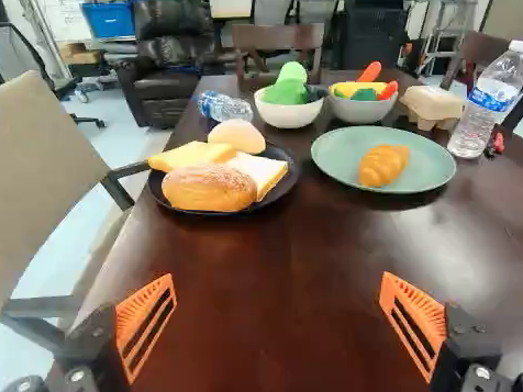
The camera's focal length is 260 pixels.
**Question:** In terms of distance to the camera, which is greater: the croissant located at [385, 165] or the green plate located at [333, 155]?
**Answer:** green plate

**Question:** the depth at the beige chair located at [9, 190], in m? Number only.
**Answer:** 0.471

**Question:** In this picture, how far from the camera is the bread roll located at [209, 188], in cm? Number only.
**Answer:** 34.1

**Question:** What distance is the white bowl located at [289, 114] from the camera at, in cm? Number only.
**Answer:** 57.6

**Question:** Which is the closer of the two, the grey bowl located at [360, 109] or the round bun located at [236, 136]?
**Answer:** round bun

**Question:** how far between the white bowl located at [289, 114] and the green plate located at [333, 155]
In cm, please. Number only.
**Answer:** 15.3

